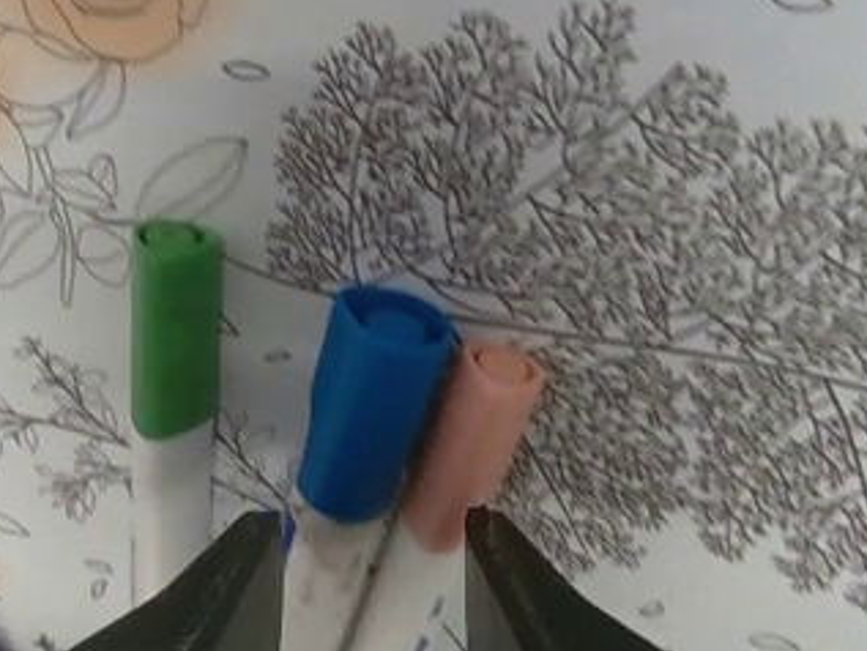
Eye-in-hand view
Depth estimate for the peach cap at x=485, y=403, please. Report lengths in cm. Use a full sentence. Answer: The peach cap at x=485, y=403 appears at a camera distance of 14.5 centimetres.
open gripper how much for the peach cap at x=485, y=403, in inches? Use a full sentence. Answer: From the image, the width of the peach cap at x=485, y=403 is estimated at 0.5 inches.
